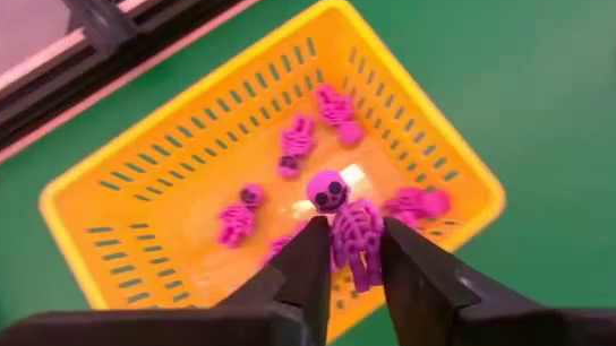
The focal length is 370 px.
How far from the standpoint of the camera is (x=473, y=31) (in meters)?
0.212

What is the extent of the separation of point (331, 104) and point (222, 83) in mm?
67

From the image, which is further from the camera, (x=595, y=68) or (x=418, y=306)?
(x=595, y=68)

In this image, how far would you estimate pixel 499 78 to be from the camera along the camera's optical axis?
20.4 centimetres

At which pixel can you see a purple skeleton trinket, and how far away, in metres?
(347, 223), 0.100 metres

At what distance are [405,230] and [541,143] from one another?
14.6 cm

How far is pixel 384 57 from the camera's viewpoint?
0.492 ft

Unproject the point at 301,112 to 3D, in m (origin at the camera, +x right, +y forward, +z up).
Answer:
(-0.003, 0.211, 0.035)

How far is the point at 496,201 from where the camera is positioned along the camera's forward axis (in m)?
0.136

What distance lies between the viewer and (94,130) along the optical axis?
0.719ft

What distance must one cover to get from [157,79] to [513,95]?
20.7cm

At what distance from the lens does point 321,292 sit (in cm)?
6.8

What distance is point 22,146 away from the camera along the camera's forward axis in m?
0.221

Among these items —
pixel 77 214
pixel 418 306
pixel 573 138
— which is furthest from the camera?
pixel 573 138

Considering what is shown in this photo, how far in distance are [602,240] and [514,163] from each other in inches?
2.33

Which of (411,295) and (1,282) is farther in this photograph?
(1,282)

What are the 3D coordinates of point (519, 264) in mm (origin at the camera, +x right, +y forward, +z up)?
(107, 181, -46)

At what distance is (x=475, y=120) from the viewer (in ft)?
0.651
